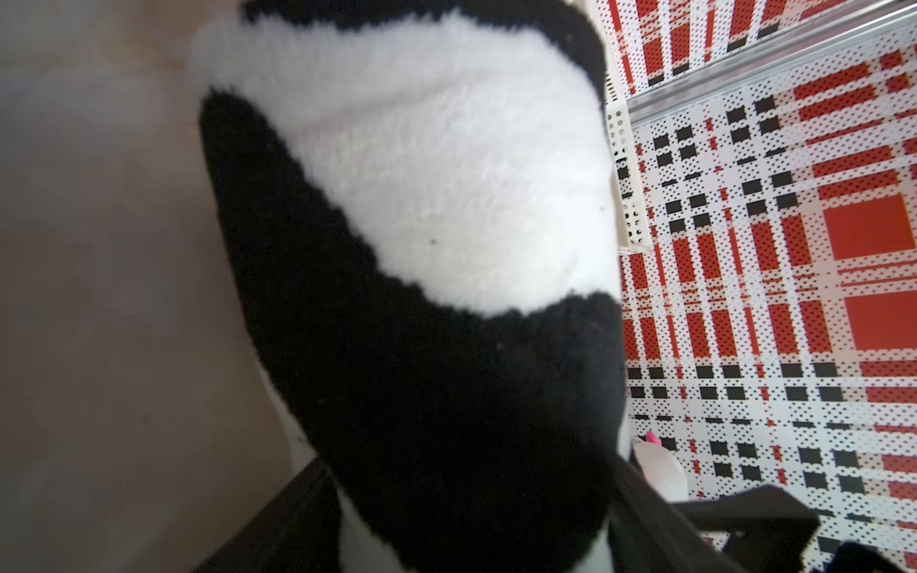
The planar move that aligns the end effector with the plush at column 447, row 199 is 0.3 cm to the left and 7.5 cm up.
